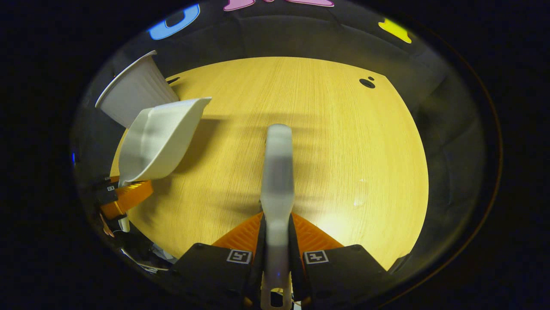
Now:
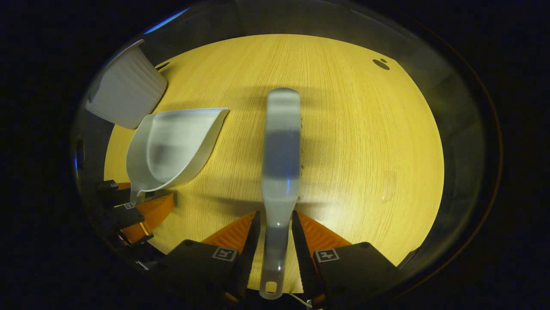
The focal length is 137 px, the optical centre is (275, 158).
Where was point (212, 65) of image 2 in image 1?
[218, 87]
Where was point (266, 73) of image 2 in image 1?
[262, 99]
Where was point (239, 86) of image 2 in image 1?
[240, 109]
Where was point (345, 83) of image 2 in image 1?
[326, 107]
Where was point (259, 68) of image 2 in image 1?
[257, 94]
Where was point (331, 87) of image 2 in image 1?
[313, 111]
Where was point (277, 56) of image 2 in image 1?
[272, 83]
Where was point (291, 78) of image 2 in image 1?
[281, 104]
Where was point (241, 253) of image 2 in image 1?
on the gripper
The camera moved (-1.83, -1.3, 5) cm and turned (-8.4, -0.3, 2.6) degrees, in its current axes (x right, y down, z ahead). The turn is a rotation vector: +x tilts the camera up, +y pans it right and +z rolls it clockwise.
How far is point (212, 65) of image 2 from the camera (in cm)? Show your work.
Match in image 1: (218, 87)
Lens distortion: too large to triangulate
Depth ≈ 19.8 cm
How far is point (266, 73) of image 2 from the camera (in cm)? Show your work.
Match in image 1: (262, 99)
Lens distortion: too large to triangulate
Depth ≈ 18.2 cm
